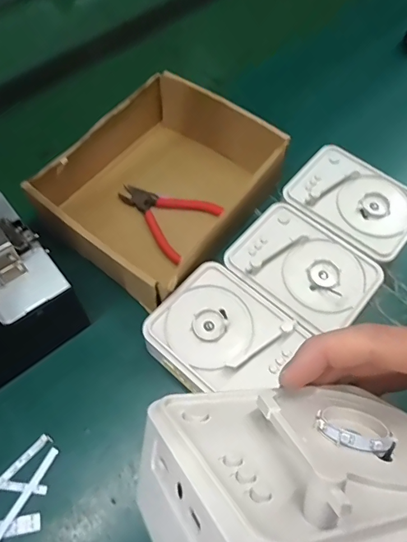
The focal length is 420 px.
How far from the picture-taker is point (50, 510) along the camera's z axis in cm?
33.0

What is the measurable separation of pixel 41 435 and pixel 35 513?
56mm

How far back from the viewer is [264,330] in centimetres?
35.4

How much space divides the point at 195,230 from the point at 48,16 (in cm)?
52.5

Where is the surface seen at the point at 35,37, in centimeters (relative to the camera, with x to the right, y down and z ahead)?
(-27.4, -38.1, 68.5)

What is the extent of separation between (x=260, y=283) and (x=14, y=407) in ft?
0.77

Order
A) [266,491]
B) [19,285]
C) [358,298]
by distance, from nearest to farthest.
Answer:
[266,491], [19,285], [358,298]

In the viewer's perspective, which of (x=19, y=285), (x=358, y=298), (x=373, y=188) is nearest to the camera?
(x=19, y=285)

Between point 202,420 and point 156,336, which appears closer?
point 202,420

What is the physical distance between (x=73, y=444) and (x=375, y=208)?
1.160 ft

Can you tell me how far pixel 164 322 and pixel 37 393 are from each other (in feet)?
0.41

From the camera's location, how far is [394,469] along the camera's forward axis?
0.16m

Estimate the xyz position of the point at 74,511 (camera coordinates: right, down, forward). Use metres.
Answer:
(-0.102, 0.189, 0.331)

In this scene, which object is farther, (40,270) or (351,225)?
(351,225)

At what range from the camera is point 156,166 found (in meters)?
0.49

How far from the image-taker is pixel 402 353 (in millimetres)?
183

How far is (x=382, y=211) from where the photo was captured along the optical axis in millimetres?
416

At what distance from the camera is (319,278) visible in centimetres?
38.1

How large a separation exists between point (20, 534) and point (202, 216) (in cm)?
32.2

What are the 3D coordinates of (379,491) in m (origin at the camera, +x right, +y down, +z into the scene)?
(0.059, 0.074, 0.141)

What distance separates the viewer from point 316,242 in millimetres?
397

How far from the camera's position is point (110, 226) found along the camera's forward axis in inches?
17.69

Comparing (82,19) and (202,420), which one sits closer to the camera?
(202,420)
